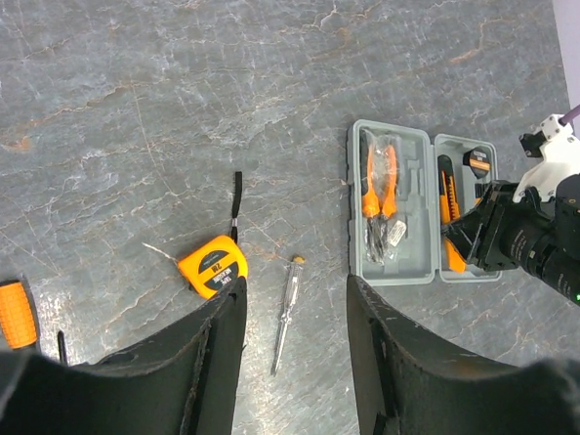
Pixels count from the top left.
forward gap from the gripper tips along the tool axis to the pliers located at 378,212 (centimeters) ... 24
jaw tip to the black strap located at 239,173 distance (centimeters) ... 29
the tape measure located at 218,263 side relative to gripper (left/right) ... left
axial distance tip to the tape measure located at 218,263 (centimeters) ... 15
sideways move to the pliers located at 378,212 (centimeters; positive means left) ... -10
